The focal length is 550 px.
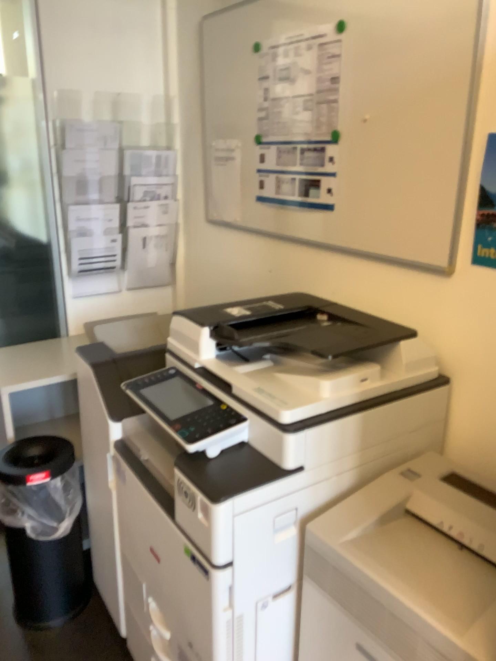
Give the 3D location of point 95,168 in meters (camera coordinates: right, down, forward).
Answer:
(-0.60, -0.61, 2.16)

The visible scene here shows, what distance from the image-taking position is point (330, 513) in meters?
1.14

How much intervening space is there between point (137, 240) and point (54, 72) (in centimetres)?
71

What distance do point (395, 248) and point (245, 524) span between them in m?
0.81

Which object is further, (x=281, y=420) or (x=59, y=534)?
(x=59, y=534)

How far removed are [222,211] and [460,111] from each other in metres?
1.14

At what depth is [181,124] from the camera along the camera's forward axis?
2328mm

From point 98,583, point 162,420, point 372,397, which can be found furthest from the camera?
point 98,583

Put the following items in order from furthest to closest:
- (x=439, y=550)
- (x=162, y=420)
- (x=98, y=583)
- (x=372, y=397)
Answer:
(x=98, y=583), (x=162, y=420), (x=372, y=397), (x=439, y=550)

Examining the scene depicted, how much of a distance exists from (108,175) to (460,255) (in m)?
1.46

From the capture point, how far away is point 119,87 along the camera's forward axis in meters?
2.22

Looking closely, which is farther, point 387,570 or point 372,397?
point 372,397

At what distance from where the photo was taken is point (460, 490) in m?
1.19

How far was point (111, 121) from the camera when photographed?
2.21 metres

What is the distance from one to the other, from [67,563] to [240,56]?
73.3 inches

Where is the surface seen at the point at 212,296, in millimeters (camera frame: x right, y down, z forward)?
(-154, -116, 2406)

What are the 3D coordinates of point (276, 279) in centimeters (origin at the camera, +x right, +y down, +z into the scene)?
(11, -16, 199)

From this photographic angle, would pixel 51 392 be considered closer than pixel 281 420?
No

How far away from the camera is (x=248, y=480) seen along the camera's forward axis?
1084mm

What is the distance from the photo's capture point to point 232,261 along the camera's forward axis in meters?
2.21

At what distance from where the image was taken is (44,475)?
1724mm

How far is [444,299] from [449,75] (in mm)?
518

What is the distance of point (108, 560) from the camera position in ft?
6.11
